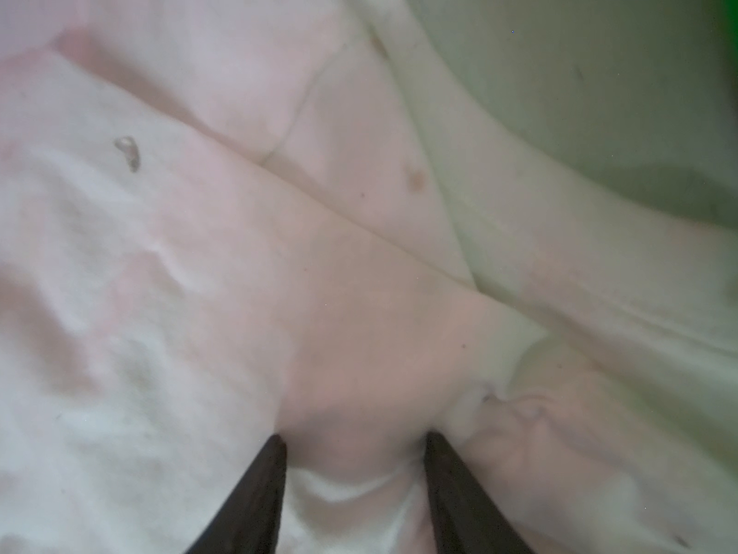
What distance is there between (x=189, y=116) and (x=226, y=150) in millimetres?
16

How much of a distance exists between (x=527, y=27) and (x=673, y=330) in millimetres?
84

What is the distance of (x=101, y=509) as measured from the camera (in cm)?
9.4

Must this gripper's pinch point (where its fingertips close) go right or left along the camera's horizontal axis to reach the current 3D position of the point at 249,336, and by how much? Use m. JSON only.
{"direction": "left", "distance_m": 0.030}

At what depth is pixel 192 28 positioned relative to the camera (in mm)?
87

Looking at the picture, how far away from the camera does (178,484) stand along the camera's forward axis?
0.094m

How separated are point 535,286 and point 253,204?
0.083 m

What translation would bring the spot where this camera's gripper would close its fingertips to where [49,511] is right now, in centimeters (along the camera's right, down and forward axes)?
(-9.8, 2.2, 0.1)

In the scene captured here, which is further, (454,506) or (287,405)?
(287,405)

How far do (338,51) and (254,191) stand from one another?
0.044 meters

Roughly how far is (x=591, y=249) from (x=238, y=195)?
0.327 feet

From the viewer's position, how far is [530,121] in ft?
0.289

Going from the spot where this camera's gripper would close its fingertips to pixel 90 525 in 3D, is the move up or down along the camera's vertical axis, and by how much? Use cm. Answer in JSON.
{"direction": "down", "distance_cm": 2.4}

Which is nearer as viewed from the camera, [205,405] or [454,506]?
[454,506]

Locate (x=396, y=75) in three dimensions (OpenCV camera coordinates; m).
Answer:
(0.008, -0.054, 0.088)

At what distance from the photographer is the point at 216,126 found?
3.48 inches

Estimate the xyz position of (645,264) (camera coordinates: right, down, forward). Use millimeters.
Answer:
(73, -3, 86)

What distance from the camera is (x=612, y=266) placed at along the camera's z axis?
0.087 meters

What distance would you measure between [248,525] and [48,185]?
107 millimetres

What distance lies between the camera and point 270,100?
0.087 meters

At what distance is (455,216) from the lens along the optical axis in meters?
0.092

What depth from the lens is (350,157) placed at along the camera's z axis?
90 mm

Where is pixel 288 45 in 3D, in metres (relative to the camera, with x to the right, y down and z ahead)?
(-0.023, -0.061, 0.086)

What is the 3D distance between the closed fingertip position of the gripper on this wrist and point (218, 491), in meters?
0.043
